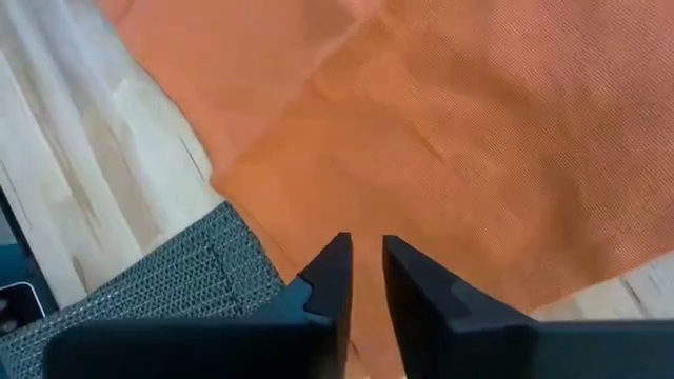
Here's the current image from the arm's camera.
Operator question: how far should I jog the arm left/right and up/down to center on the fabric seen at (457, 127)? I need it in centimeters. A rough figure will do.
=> I'd say 3 cm to the right and 3 cm up.
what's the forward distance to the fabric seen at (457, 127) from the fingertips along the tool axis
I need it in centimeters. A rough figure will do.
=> About 3 cm.
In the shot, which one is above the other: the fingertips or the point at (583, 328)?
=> In the shot, the fingertips are above the point at (583, 328).
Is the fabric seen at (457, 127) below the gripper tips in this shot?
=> No.
